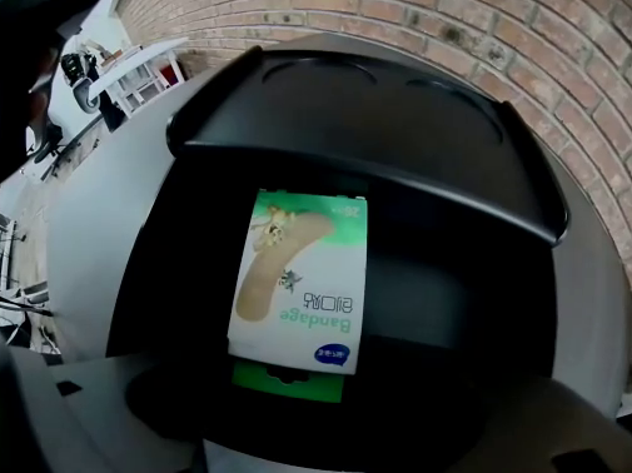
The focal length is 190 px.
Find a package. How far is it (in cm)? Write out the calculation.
Pixel: (297, 304)
Opposite edges: (239, 273), (363, 287)
Size in pixels = √((363 − 239)² + (287 − 273)²) = 125 px
Real size ≈ 6.0 cm
Depth = focal length × real size ÷ size in pixels = 190 × 6.0 ÷ 125 = 9.1 cm
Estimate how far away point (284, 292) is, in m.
0.086
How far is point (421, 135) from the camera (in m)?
0.086
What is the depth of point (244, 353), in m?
0.079
